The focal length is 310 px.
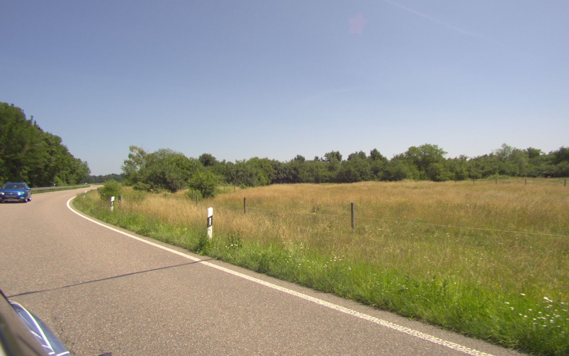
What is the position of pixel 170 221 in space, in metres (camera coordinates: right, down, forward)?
(-4.46, 1.64, 11.96)

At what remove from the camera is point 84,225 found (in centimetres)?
1035

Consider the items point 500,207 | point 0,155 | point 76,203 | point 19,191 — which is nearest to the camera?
point 500,207

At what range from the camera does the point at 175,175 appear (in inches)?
1969

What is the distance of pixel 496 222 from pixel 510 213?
397cm

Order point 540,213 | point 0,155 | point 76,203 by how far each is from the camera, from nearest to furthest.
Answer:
point 540,213, point 76,203, point 0,155

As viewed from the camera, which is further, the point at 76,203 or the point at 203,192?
the point at 203,192

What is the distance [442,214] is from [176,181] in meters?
42.4

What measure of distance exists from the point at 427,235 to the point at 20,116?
49342mm

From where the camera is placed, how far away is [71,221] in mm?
11563

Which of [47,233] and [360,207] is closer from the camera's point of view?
[47,233]

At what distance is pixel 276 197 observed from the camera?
2879 cm

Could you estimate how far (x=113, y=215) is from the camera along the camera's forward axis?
1222 centimetres

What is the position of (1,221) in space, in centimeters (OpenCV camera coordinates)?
(-1022, 152, 1093)

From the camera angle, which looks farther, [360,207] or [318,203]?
[318,203]

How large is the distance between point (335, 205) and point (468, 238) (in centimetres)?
1027

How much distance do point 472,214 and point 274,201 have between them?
15131 mm

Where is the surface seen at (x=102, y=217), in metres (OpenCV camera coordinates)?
(-7.69, 1.60, 12.84)

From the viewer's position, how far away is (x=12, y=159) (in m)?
38.4

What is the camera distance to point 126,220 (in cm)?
1084

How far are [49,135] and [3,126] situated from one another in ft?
53.0

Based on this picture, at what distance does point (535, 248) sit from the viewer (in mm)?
8626

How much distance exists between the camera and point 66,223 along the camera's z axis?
1098cm
